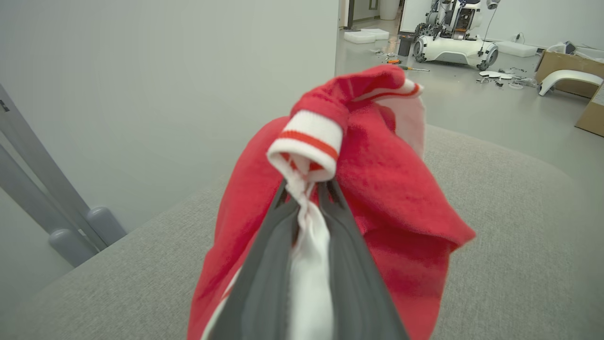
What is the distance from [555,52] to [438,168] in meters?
2.36

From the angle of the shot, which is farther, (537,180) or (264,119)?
(264,119)

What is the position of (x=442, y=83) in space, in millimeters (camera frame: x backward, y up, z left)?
(-1920, 678, -1191)

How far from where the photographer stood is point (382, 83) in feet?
0.33

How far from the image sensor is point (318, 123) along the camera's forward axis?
81 mm

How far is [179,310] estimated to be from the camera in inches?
7.66

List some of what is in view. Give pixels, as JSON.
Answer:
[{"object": "garment", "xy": [396, 188]}]

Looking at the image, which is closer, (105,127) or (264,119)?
(105,127)

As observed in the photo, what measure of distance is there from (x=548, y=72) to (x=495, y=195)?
2425mm

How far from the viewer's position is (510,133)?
4.329ft

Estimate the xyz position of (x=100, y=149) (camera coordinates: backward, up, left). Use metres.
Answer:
(-0.442, 0.028, 0.396)

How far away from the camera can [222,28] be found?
550 millimetres

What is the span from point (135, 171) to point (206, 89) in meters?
0.26

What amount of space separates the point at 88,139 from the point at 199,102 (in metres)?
0.24

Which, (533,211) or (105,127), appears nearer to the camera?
(533,211)

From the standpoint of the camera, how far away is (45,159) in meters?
0.38

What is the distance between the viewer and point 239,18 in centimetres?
57.5

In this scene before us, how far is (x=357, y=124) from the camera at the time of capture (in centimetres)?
9.9
